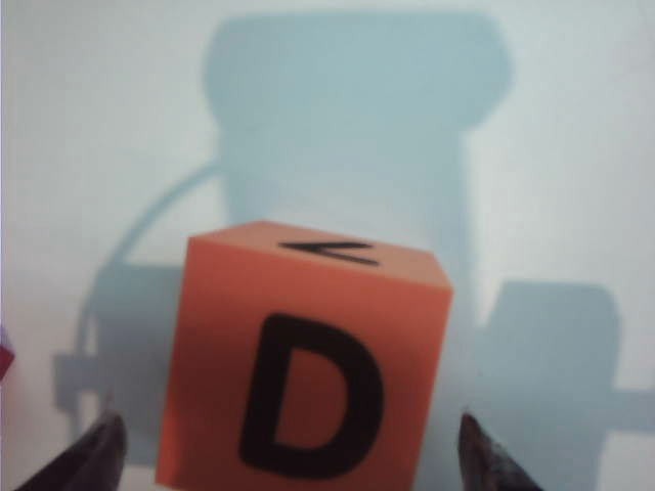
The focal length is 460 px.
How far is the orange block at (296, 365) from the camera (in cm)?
8.6
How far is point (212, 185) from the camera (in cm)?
14.1
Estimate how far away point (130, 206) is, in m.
0.144
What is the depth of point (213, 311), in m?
0.088
